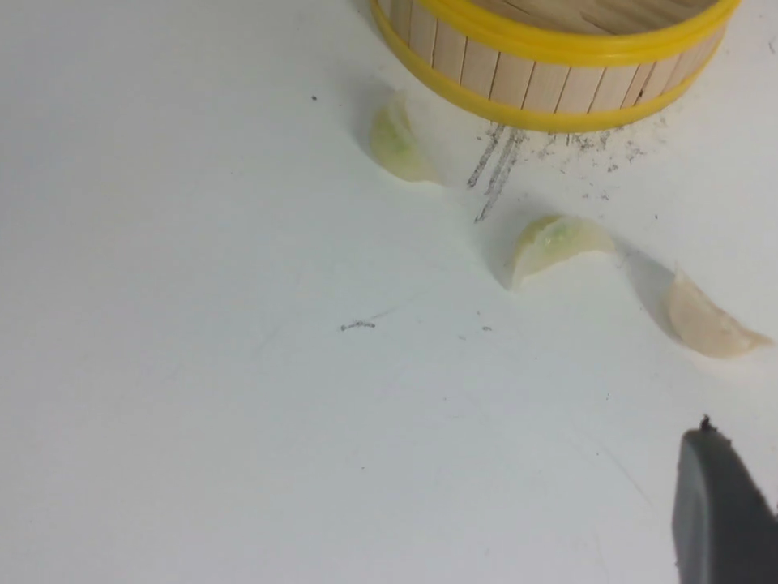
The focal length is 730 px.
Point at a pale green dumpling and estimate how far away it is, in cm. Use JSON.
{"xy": [399, 156], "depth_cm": 38.8}
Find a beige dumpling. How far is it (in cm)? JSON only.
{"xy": [712, 333], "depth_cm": 36.7}
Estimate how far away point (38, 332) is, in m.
0.344
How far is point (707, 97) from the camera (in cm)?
44.7
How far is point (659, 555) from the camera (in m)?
0.332
